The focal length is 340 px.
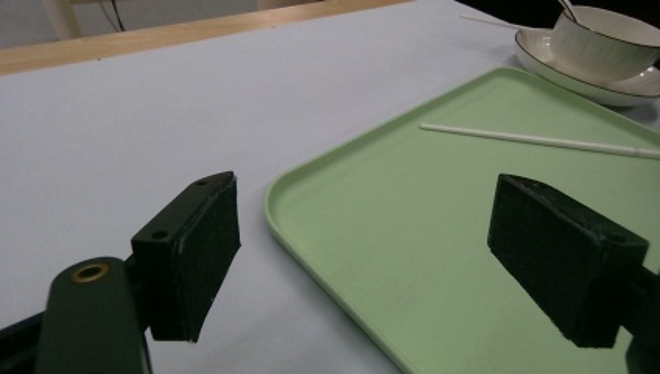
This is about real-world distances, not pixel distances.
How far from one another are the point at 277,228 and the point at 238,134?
0.356 feet

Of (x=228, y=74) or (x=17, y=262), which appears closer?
(x=17, y=262)

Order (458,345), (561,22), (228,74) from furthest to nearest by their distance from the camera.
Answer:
(561,22) → (228,74) → (458,345)

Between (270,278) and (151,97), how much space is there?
0.667ft

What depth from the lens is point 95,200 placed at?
8.14 inches

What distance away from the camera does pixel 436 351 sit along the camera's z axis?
0.166m

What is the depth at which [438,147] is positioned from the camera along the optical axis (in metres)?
0.287

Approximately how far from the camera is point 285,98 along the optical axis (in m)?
0.313

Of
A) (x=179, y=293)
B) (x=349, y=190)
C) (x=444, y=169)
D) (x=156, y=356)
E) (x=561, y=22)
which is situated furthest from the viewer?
(x=561, y=22)

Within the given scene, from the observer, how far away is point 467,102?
0.351m

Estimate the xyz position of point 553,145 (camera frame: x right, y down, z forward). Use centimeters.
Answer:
(21.0, -3.9, 31.6)

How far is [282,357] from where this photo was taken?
15.6 centimetres

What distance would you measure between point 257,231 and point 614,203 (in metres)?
0.279

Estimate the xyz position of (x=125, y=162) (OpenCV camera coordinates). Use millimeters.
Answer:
(-141, -17, 231)

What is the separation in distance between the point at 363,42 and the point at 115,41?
11.26 inches

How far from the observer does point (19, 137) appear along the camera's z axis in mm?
236

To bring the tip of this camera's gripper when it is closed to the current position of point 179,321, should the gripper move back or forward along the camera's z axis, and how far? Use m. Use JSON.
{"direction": "back", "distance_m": 0.047}

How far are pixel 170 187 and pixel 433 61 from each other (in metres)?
0.342

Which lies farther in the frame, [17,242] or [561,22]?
[561,22]

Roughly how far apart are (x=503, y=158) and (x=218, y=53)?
0.985 ft

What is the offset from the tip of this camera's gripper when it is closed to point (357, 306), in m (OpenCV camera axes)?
(0.005, 0.055, 0.065)

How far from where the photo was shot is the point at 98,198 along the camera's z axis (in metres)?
0.208

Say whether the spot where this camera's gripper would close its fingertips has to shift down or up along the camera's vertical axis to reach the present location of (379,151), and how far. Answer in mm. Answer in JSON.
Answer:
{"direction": "up", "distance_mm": 36}

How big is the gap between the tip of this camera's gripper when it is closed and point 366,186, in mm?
129

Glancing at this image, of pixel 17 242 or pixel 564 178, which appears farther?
pixel 564 178

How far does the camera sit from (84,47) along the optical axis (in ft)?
1.158

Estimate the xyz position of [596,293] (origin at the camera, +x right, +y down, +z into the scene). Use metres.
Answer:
(0.055, 0.022, 0.069)
